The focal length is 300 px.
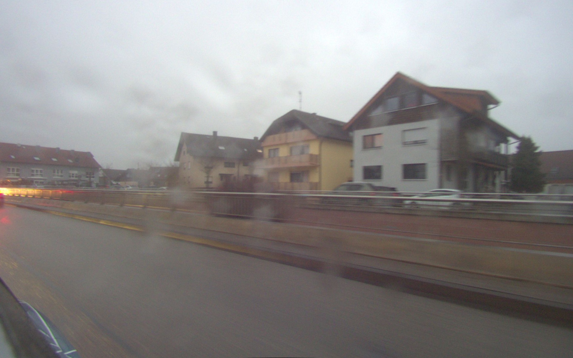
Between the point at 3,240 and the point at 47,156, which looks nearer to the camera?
the point at 3,240

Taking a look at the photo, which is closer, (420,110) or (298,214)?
(298,214)

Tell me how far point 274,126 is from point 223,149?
74.5 feet

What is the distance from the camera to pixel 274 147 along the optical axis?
117 ft

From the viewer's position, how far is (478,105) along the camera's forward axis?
2430 cm

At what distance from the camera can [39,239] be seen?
8.03m

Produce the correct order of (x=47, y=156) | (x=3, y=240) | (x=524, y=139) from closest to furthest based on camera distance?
1. (x=3, y=240)
2. (x=524, y=139)
3. (x=47, y=156)

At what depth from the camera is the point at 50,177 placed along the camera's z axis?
73.4m

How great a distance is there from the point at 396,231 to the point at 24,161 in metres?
85.7

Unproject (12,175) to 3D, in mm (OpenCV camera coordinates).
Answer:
(-60491, -563, 66970)

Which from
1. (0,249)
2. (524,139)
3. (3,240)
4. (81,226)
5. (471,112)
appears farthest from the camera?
(524,139)

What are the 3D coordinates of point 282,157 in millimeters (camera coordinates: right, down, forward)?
(92, -2146, 32492)

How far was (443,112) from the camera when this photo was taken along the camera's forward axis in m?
22.0

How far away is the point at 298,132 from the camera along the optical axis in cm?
3210

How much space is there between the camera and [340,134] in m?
34.2

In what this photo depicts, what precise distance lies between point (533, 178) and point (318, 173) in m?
30.6

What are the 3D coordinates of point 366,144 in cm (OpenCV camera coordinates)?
(760, -293, 2686)

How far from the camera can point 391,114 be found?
24913 millimetres

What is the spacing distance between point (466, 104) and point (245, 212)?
18.9 m

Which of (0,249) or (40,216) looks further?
(40,216)

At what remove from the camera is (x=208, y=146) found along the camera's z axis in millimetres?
55414

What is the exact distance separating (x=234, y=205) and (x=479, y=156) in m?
11.4

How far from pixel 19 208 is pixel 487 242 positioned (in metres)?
25.9
